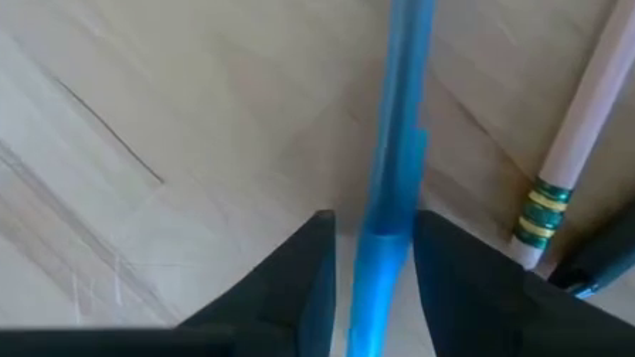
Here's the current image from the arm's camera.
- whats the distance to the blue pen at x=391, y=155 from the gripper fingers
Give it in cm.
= 2.2
